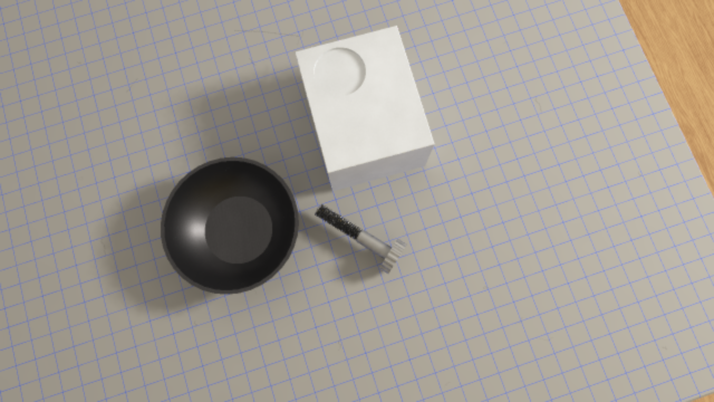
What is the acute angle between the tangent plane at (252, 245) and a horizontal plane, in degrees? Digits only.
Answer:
0
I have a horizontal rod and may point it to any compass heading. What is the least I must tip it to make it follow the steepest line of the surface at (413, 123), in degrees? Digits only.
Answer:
0
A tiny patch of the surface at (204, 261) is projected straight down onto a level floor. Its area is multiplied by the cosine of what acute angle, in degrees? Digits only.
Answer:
44
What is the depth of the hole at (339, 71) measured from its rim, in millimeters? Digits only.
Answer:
3
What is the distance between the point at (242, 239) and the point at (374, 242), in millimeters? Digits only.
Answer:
112
